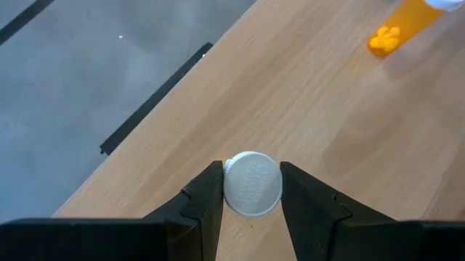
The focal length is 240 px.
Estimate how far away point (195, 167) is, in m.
0.164
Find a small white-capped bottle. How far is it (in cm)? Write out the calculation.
Position in the image: (252, 183)
Endpoints: (253, 151), (253, 217)
Span in the image = 217 - 151 = 66 px
Real span ~ 2.5 cm
Distance from the camera = focal length * real span / span in the image = 240 * 2.5 / 66 = 9.1 cm
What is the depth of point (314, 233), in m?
0.070
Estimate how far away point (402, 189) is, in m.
0.167
